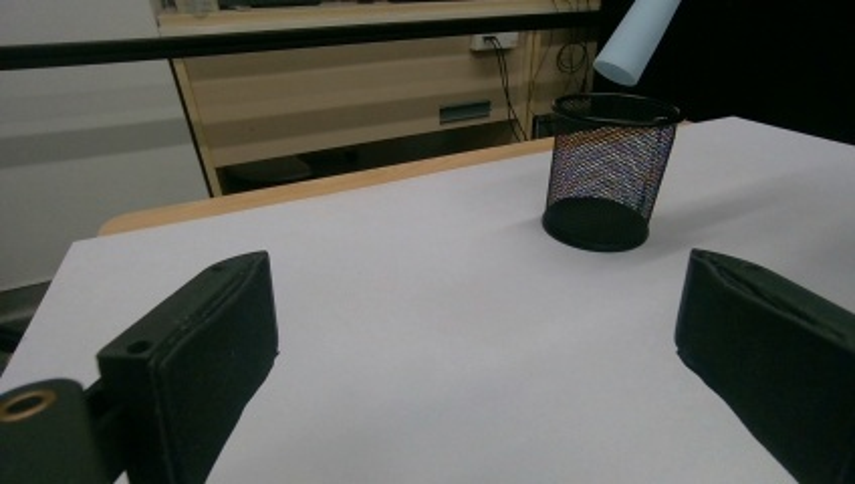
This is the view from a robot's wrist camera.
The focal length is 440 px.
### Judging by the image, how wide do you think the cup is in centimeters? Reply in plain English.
The cup is roughly 7.6 cm across.

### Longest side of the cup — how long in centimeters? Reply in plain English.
Along its longest axis, the cup measures 12.4 cm.

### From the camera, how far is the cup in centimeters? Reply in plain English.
The cup sits 27.9 cm from the camera.

